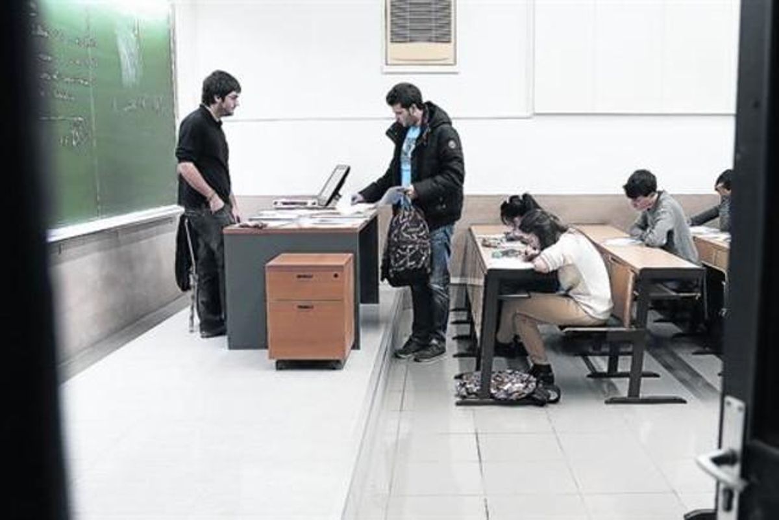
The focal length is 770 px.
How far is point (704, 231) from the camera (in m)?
5.457
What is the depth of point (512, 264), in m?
3.994
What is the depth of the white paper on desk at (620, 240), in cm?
493.8
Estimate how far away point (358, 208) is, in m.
5.209
